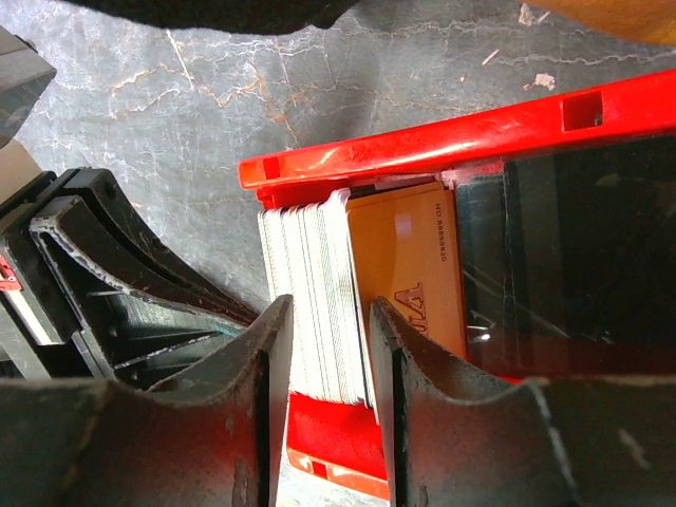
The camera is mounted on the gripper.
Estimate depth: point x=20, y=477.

3.0 cm

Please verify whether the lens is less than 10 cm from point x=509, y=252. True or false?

false

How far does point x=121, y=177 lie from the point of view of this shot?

34.4 cm

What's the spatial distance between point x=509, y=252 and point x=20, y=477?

17.1 cm

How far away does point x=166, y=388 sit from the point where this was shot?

7.2 cm

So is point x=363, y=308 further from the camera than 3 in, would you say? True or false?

true

